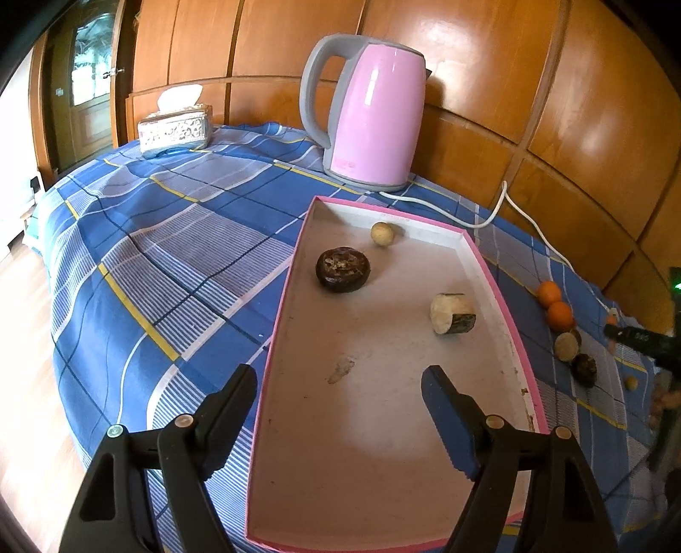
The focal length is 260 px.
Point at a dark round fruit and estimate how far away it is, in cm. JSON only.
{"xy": [343, 270], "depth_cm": 20.5}
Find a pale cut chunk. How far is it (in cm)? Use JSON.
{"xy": [452, 314], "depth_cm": 18.4}
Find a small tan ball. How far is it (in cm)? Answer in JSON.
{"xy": [382, 234], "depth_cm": 26.2}
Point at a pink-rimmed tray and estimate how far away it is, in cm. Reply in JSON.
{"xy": [284, 307], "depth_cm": 17.0}
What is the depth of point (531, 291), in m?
0.300
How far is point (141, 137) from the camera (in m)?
0.374
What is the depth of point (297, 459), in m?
0.124
